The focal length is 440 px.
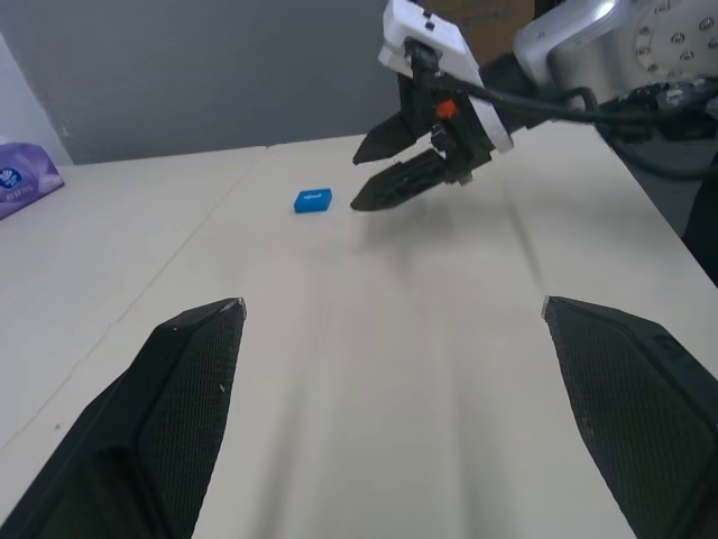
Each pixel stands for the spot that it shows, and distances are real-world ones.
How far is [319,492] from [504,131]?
23.5cm

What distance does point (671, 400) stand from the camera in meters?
0.063

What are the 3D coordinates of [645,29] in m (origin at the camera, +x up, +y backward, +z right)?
(0.133, -0.238, 0.155)

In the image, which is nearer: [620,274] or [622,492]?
[622,492]

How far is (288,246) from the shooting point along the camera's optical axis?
1.286 ft

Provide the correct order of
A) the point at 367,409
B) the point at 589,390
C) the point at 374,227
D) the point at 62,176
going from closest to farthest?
the point at 589,390 < the point at 367,409 < the point at 374,227 < the point at 62,176

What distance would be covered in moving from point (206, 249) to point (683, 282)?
1.233 feet

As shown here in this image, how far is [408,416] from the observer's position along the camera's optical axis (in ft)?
0.745

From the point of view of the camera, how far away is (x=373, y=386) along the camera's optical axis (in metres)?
0.246

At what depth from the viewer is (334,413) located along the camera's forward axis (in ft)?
0.775

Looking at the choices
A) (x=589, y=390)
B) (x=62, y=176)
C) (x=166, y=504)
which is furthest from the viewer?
(x=62, y=176)

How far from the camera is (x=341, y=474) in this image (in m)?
0.208

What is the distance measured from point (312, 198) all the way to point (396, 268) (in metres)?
0.149

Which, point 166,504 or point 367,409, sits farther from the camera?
point 367,409

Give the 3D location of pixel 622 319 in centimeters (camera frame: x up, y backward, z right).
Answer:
(-0.9, -7.9, 4.7)

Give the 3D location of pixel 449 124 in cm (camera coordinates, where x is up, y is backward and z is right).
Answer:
(9.7, -28.7, 5.7)

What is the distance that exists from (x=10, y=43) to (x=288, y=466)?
92.1 cm

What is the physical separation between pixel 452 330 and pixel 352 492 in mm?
113

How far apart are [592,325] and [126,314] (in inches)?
13.93

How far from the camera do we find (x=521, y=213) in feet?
1.203

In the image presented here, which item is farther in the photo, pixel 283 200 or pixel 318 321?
pixel 283 200

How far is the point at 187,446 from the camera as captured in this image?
70 millimetres

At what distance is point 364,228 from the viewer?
0.392 metres
